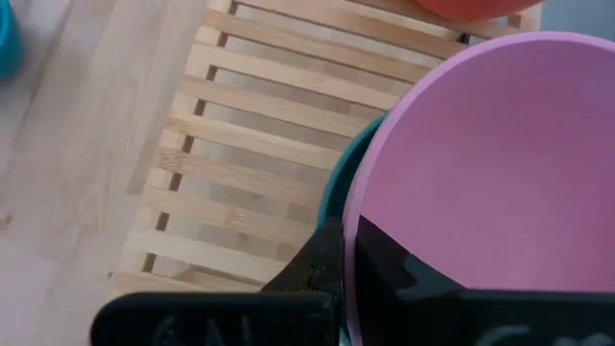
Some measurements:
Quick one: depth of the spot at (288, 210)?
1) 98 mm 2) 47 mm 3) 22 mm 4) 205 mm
4
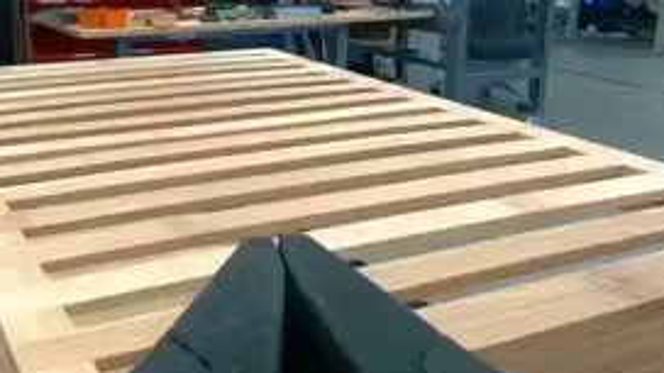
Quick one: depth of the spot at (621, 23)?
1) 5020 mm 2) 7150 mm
1
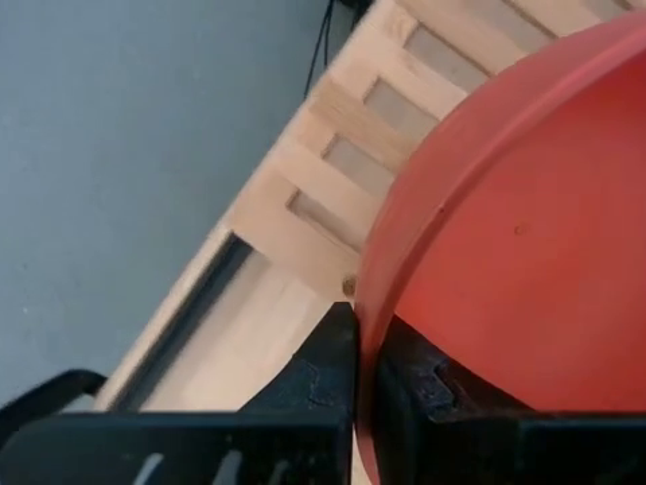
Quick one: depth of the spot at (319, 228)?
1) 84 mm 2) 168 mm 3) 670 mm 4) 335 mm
2
